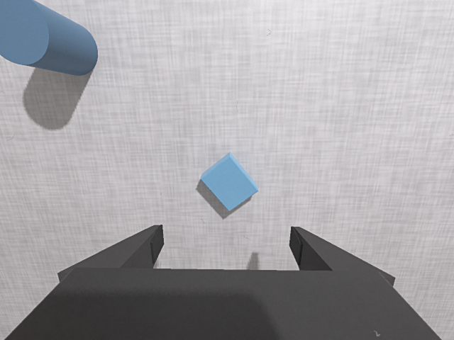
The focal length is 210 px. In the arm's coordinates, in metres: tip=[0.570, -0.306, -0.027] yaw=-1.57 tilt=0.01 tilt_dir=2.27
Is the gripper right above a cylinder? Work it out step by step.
Cylinder: at (45, 39)
Where the gripper would land: (227, 208)
Gap right in the picture ≈ -0.106 m
Gap up in the picture ≈ 0.123 m
Picture right, in the arm's axes = (cos(yaw), sin(yaw)) = (cos(-1.57), sin(-1.57)) = (0.001, -1.000)
Picture up, in the arm's axes = (-sin(yaw), cos(yaw)) = (1.000, 0.001)
Move = gap right * picture right + gap up * picture up = -0.106 * (0.001, -1.000) + 0.123 * (1.000, 0.001) = (0.123, 0.106) m
New position = tip + move = (0.570, -0.306) + (0.123, 0.106) = (0.693, -0.200) m
Length of the move = sqrt(0.123^2 + 0.106^2) = 0.162 m
Lined up (within 0.02 m)? 0.162 >= 0.02, so no
